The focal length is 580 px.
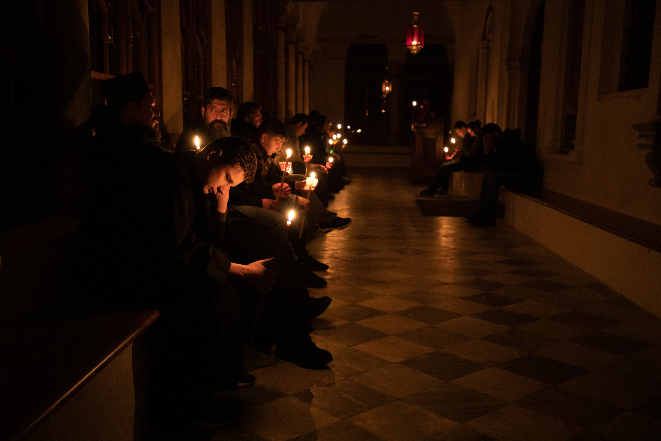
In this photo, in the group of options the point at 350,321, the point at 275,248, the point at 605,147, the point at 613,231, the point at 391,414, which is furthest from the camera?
the point at 605,147

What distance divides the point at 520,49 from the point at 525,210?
3858 millimetres

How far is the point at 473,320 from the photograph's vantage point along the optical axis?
3812 millimetres

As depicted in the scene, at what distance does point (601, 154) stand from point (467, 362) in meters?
4.06

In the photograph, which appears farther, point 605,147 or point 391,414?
point 605,147

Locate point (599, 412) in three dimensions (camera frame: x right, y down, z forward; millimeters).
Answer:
(1172, 834, 2537)

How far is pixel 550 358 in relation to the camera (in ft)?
10.4

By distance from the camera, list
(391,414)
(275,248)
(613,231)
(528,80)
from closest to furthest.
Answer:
(391,414), (275,248), (613,231), (528,80)

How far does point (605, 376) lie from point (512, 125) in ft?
25.7

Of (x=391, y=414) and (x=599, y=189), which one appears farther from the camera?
(x=599, y=189)

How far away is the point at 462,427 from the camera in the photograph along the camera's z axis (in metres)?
2.39

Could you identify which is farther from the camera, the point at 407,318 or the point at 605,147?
the point at 605,147

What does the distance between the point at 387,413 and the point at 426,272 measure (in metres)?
2.78

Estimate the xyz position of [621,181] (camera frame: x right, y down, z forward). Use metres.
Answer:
(2.84, -0.38, 5.68)

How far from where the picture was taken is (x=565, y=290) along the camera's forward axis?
463cm

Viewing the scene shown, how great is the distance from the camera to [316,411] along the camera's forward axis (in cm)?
253

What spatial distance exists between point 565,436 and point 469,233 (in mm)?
4995

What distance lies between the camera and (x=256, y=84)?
9211 millimetres

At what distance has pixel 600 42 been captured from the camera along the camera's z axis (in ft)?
20.4

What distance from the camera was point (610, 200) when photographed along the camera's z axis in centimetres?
595

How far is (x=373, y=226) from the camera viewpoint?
304 inches

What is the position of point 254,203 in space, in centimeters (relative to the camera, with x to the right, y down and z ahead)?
(-55, -12, 424)

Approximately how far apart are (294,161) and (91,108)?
4.20 meters
